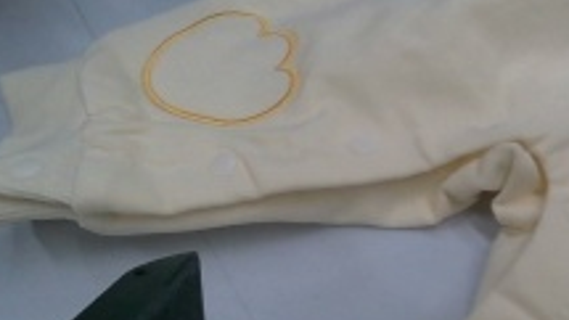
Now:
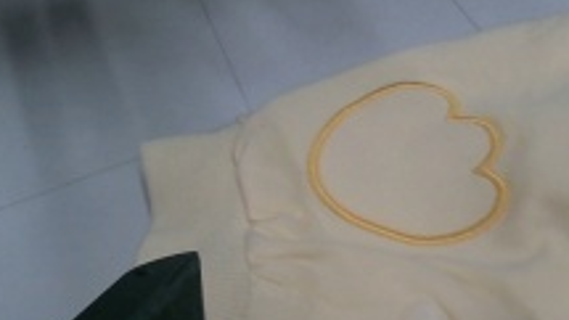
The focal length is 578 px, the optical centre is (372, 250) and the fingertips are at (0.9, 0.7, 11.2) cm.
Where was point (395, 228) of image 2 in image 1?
[211, 115]
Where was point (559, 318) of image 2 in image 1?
[330, 154]
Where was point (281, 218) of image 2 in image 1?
[113, 109]
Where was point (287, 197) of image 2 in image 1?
[119, 96]
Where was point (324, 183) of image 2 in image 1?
[154, 90]
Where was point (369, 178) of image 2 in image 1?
[192, 83]
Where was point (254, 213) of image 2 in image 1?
[91, 108]
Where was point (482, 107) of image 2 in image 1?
[286, 23]
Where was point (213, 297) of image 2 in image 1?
[52, 163]
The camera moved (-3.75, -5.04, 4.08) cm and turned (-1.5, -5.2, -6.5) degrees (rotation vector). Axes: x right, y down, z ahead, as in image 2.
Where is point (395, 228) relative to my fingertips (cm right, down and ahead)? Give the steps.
Same point in image 1: (211, 115)
Lens distortion: small
With the camera's turn undone = (211, 115) rotated by (1.5, 5.2, 6.5) degrees = (282, 88)
Shift in y = 88 - 228 = -140 px
Pixels from centre = 88 - 250 = -162 px
Depth = (focal length * move down - pixels from centre * move ahead) / shift = (578 * (-5.04) - (-162) * 4.08) / (-140) = (-2913.12 - (-660.96)) / (-140) = -2252.16 / (-140) = 16.1 cm
Right of the camera = (x - centre x) * depth / focal length = (395 - 372) * 16.1 / 578 = 0.6 cm
Down from the camera = (y - centre y) * depth / focal length = (228 - 250) * 16.1 / 578 = -0.6 cm
From the fingertips = (right, down, depth) - fingertips = (0.6, -0.6, 16.1) - (0.9, 0.7, 11.2) = (-0.3, -1.3, 4.9) cm
Is that point where the fingertips would close? no
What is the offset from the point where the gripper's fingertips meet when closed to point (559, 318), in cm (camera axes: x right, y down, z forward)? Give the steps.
Same point in image 1: (330, 154)
Lens distortion: small
With the camera's turn undone = (330, 154) rotated by (1.5, 5.2, 6.5) degrees = (394, 137)
Shift in y = 137 - 318 = -181 px
Pixels from centre = 137 - 250 = -113 px
Depth = (focal length * move down - pixels from centre * move ahead) / shift = (578 * (-5.04) - (-113) * 4.08) / (-181) = (-2913.12 - (-461.04)) / (-181) = -2452.08 / (-181) = 13.5 cm
Right of the camera = (x - centre x) * depth / focal length = (559 - 372) * 13.5 / 578 = 4.4 cm
Down from the camera = (y - centre y) * depth / focal length = (318 - 250) * 13.5 / 578 = 1.6 cm
From the fingertips = (right, down, depth) - fingertips = (4.4, 1.6, 13.5) - (0.9, 0.7, 11.2) = (3.5, 0.9, 2.3) cm
Is that point where the fingertips would close? no
